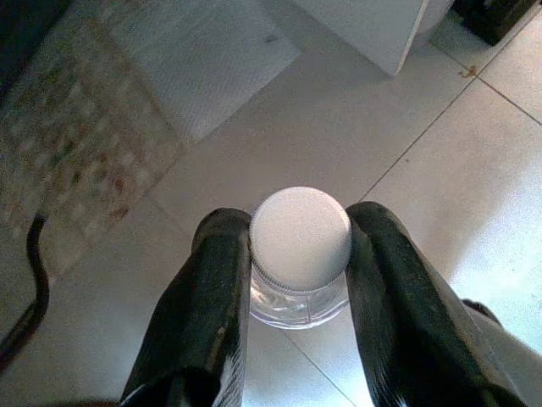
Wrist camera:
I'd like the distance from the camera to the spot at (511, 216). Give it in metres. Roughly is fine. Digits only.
0.58
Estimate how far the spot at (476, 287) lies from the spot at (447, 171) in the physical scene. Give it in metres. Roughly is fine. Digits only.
0.21
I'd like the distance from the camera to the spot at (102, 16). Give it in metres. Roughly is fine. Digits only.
0.76
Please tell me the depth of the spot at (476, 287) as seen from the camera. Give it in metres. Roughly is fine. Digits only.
0.59
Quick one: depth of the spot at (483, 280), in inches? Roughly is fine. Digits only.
23
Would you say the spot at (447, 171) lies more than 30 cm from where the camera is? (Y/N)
Y
